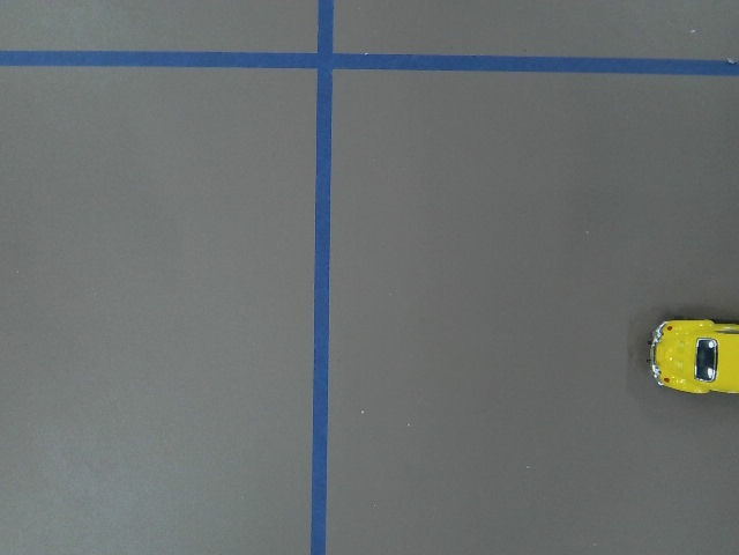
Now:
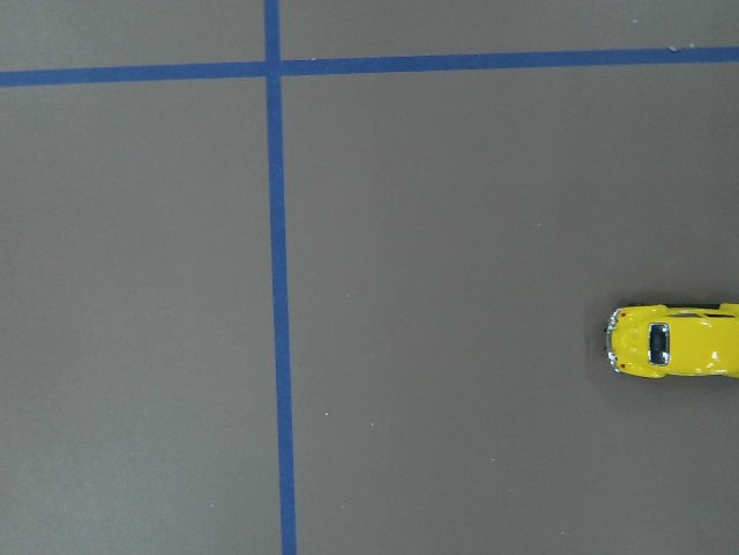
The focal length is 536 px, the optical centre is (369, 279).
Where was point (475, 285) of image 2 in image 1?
[518, 289]
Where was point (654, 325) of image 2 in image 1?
[701, 340]
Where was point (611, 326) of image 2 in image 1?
[656, 339]
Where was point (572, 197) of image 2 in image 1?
[621, 205]
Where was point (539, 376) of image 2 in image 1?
[579, 385]
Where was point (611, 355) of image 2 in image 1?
[655, 368]
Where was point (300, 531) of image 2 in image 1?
[329, 529]
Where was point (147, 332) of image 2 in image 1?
[185, 321]
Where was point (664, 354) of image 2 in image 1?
[710, 370]
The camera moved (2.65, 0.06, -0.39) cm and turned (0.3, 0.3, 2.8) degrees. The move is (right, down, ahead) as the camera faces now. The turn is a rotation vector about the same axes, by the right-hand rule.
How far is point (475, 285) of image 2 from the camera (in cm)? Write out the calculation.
Match in image 1: (518, 289)
Lens distortion: small
With the camera's turn undone = (518, 289) rotated by (-0.3, -0.3, -2.8) degrees = (515, 285)
Parallax in x = 515 - 475 = 40 px
Pixels from centre = 515 - 369 = 146 px
Depth = (focal length * move right - pixels from centre * move ahead) / parallax = (536 * 2.65 - 146 * (-0.39)) / 40 = (1420.4 - (-56.94)) / 40 = 1477.34 / 40 = 36.9 cm
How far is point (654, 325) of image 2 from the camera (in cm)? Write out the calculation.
Match in image 1: (701, 340)
Lens distortion: small
With the camera's turn undone = (701, 340) rotated by (-0.3, -0.3, -2.8) degrees = (700, 326)
Parallax in x = 700 - 654 = 46 px
Pixels from centre = 700 - 369 = 331 px
Depth = (focal length * move right - pixels from centre * move ahead) / parallax = (536 * 2.65 - 331 * (-0.39)) / 46 = (1420.4 - (-129.09)) / 46 = 1549.49 / 46 = 33.7 cm
